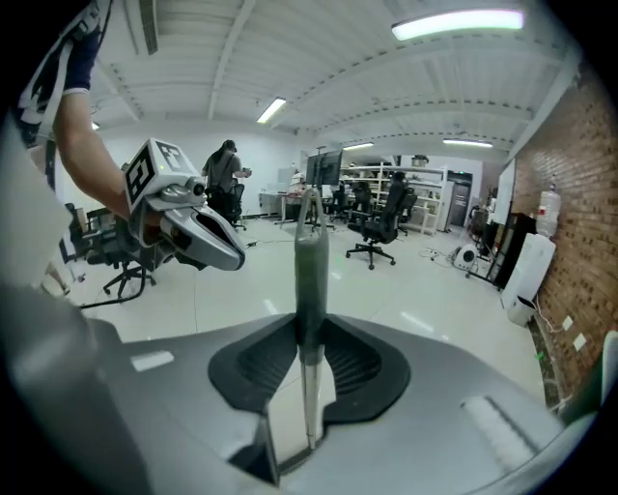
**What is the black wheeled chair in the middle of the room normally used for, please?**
Sitting at a desk

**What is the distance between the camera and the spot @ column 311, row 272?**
Approx. 9 centimeters

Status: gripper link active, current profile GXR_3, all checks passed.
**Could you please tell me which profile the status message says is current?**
GXR_3

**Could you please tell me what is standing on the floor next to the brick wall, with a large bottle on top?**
A white water dispenser is standing next to the brick wall.

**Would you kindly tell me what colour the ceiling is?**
The ceiling is white.

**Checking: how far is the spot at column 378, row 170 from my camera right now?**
Approx. 441 centimeters

